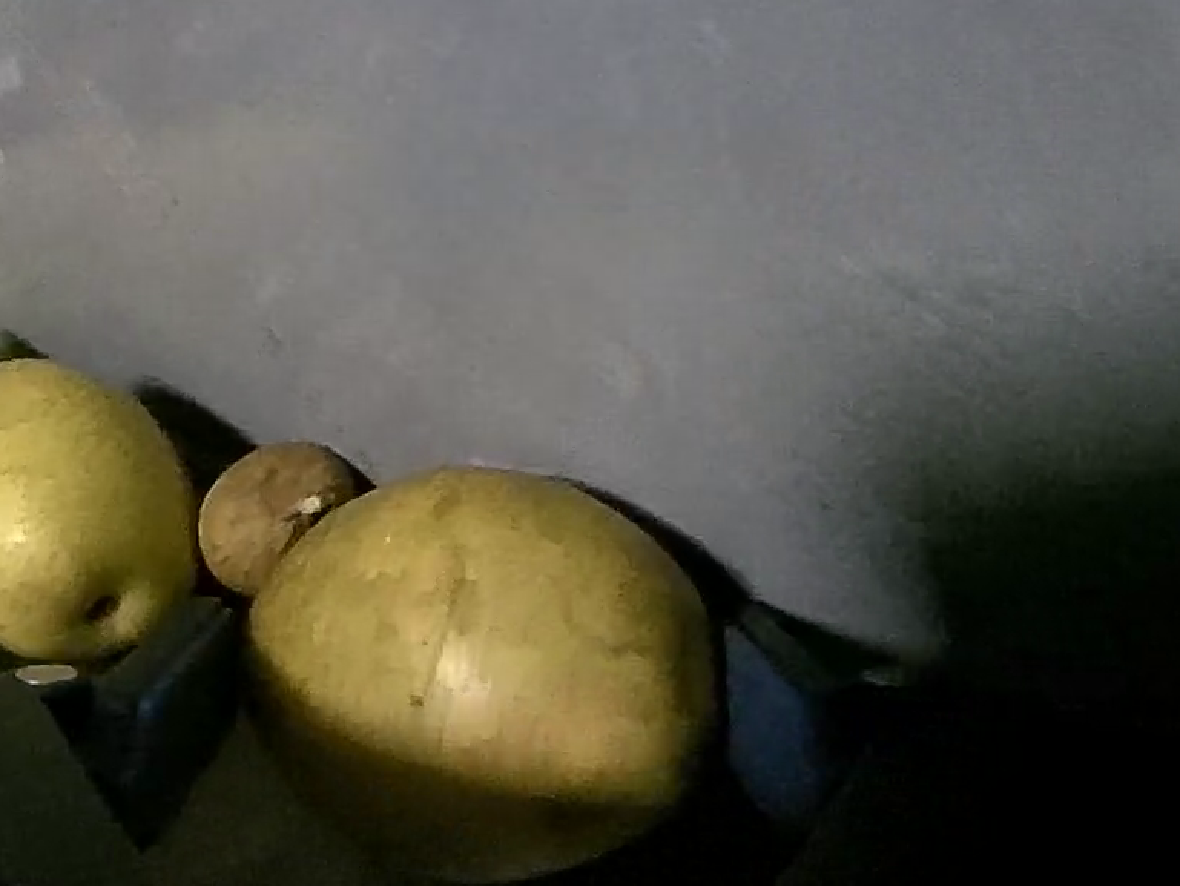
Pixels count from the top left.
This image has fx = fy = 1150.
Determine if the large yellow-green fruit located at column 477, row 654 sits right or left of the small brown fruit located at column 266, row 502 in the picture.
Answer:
right
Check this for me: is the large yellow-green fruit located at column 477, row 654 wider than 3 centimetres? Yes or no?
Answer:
yes
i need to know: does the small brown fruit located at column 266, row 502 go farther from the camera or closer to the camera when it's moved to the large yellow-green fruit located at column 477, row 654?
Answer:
closer
